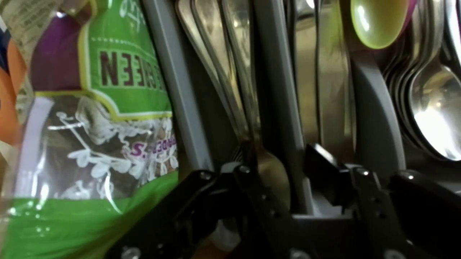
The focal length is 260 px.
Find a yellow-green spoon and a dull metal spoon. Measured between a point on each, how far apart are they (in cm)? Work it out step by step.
Yellow-green spoon: pixel (378, 23), depth: about 16.2 cm
Dull metal spoon: pixel (275, 172), depth: about 18.3 cm
Difference in the image plane: about 11.2 cm
Depth difference = 18.3 - 16.2 = 2.1 cm
Distance = sqrt(difference in the image plane^2 + depth difference^2) = sqrt(11.2^2 + 2.1^2) = 11.4 cm
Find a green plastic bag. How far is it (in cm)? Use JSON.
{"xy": [126, 79], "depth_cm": 10.7}
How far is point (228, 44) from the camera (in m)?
0.18
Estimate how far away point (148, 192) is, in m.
0.13
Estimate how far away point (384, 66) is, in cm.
19.5
